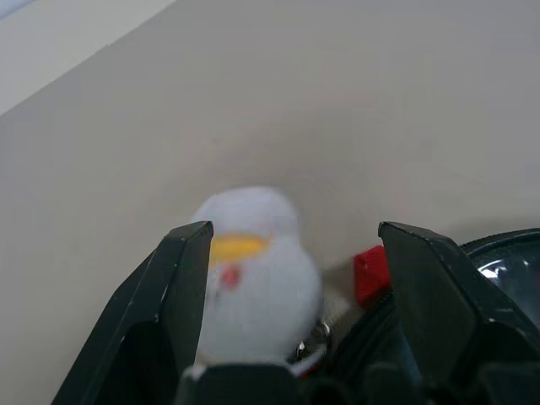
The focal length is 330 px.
How far away does the spot at <256, 340> sit from the point where this was shot (millimetres)? Tell me briefly.

It's roughly 127 millimeters from the lens.

Depth of the white-yellow charm @ <252, 278> from the viewer (millimetres)? Tell me briefly.

The white-yellow charm @ <252, 278> sits about 136 millimeters away.

Camera-to-spot at <340, 359> range (millimetres)? Tell me briefly.

Looks like 121 millimeters.

Which lies at the greater depth: the spot at <393, 267> or the spot at <203, 214>? Tell me briefly.

My answer is the spot at <203, 214>.

What's the depth of the spot at <321, 353> in this frame (millimetres)? Tell me briefly.

Looks like 127 millimeters.

What's the distance to the spot at <463, 294> from the camera position (millimetres)? Tell me briefly.

About 63 millimeters.

In this photo, does the spot at <148, 320> lie less than 36 millimeters from the point the shot was taken from?

no

